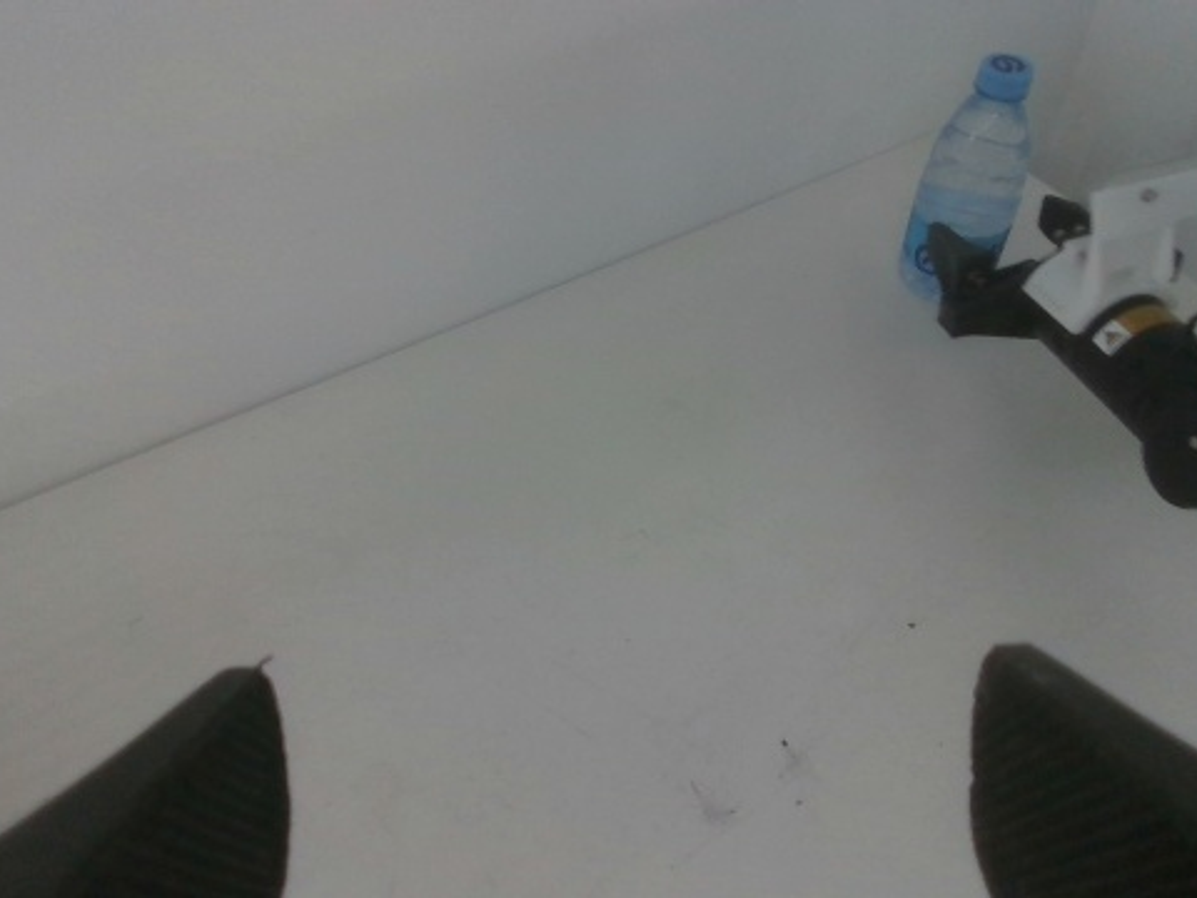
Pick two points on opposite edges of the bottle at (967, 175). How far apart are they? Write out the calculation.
Actual size ≈ 6.1 cm
Edges: (929, 163), (1021, 193)
Size in the image = √((1021 − 929)² + (193 − 163)²) = 97 px
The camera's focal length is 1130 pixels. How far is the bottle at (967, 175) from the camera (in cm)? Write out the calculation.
Depth = focal length × actual size / size in the image = 1130 × 6.1 / 97 = 71.1 cm
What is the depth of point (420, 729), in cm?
55.5
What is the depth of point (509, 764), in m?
0.542
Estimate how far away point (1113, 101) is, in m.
0.941
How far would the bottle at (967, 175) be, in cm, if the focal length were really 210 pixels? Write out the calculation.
Depth = focal length × actual size / size in the image = 210 × 6.1 / 97 = 13.2 cm
